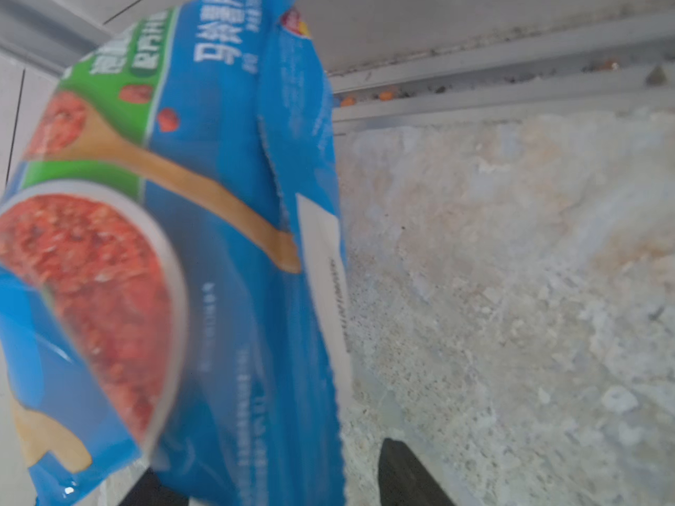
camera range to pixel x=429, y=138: 5 in
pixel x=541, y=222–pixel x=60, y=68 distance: 10 in
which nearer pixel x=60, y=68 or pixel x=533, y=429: pixel x=533, y=429
